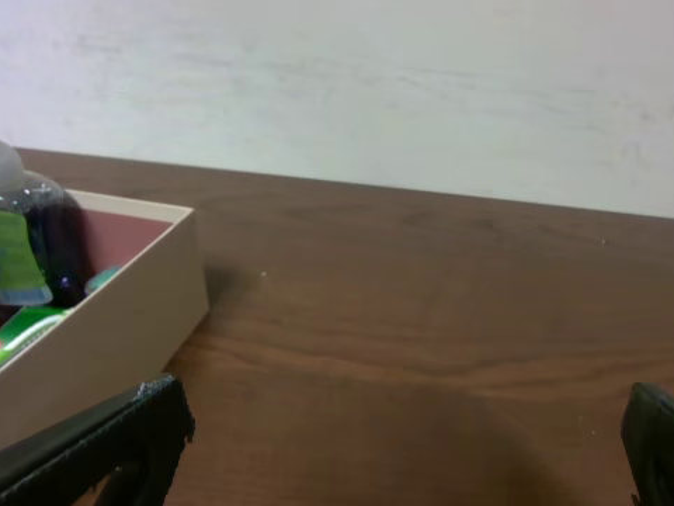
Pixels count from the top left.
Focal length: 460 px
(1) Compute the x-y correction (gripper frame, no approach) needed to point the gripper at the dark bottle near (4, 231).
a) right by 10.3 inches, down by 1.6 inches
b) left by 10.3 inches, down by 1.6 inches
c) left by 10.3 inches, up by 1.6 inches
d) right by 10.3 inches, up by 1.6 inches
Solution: b
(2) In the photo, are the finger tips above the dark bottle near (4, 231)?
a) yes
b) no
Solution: b
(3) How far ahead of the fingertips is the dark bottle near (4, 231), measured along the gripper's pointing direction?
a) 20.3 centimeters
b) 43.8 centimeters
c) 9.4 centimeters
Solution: a
